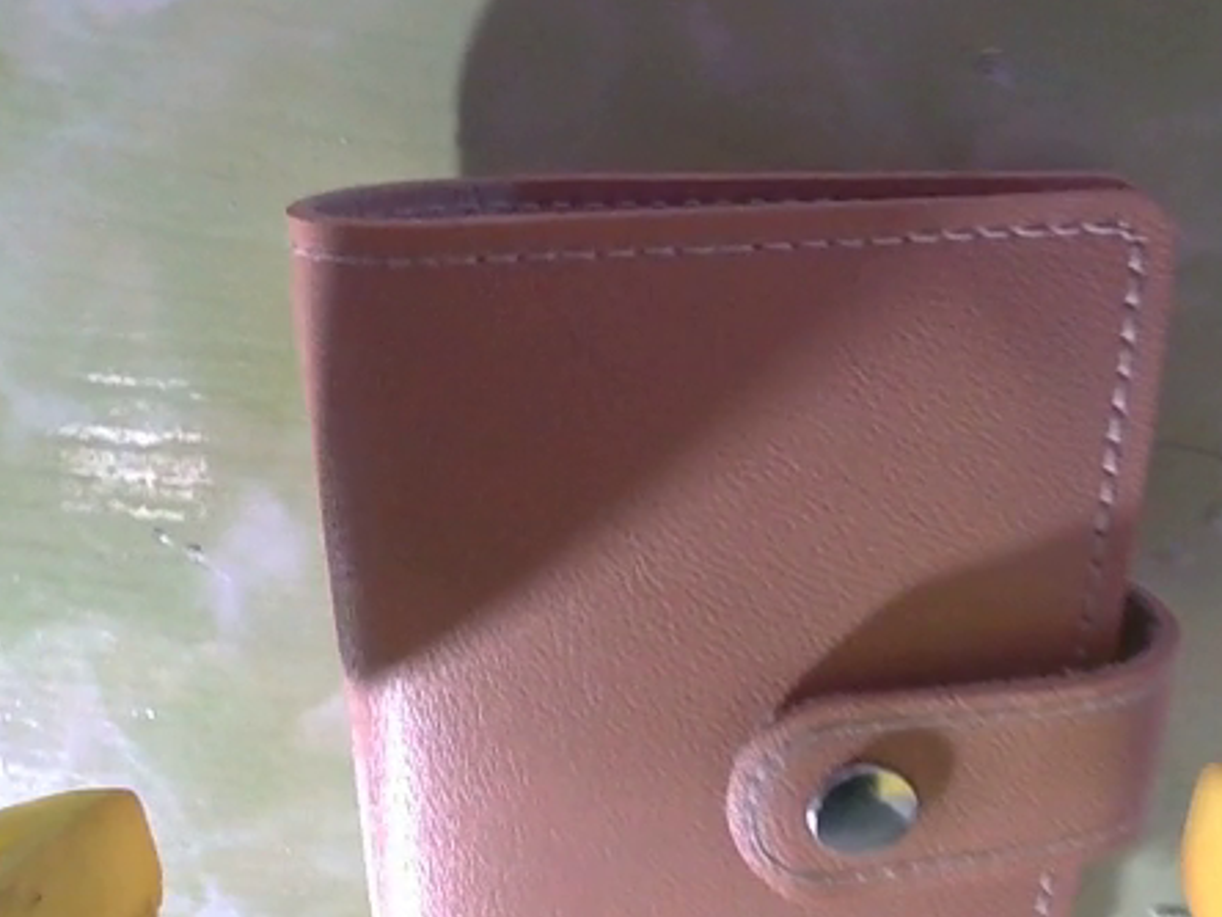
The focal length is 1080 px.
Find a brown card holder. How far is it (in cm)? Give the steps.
Position in the image: (760, 670)
Edges: (339, 626), (1167, 621)
Span in pixels = sqrt((1167 - 339)^2 + (626 - 621)^2) = 828 px
Physical span: about 7.1 cm
Distance from the camera = focal length * physical span / span in pixels = 1080 * 7.1 / 828 = 9.3 cm
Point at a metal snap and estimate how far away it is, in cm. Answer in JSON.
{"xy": [865, 808], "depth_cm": 8.9}
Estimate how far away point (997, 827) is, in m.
0.092
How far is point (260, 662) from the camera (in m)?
0.120
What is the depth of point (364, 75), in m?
0.098
